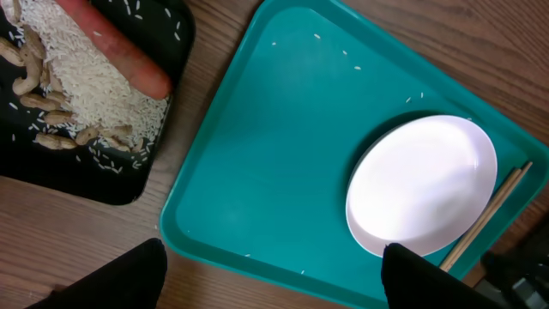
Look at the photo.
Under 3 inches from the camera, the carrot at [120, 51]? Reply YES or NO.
NO

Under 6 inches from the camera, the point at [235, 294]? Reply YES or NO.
NO

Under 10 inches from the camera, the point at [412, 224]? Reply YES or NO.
NO

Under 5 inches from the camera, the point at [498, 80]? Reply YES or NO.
NO

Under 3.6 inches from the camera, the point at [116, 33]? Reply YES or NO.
NO

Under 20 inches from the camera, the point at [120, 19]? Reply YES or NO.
YES

